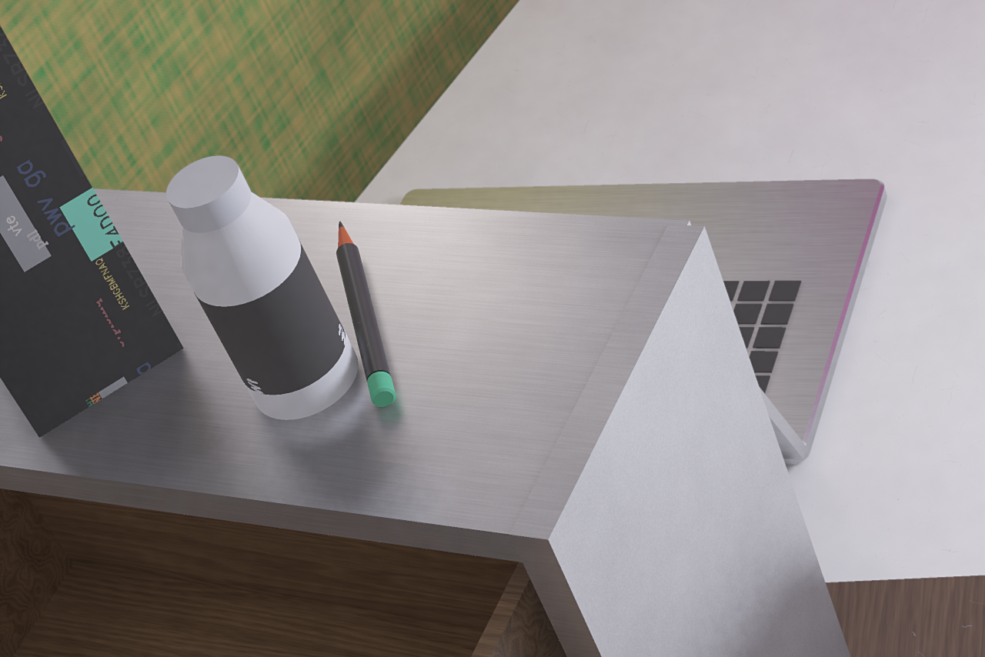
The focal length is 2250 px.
Please tell me the depth of pixel column 407, row 247 as seen from the camera. Report lengths in inches.
38.6 inches
I want to know how far pixel column 820, row 599 is from the pen @ column 364, row 321. Report lengths in inches.
11.1 inches
what is distance of the bottle @ column 260, row 292 to the camera
Report lengths in inches.
34.5 inches
Which is at less depth: pixel column 823, row 248 or the pen @ column 364, row 321?
The pen @ column 364, row 321
Does pixel column 314, row 331 or pixel column 190, row 539 sit farther from the camera?
Pixel column 190, row 539
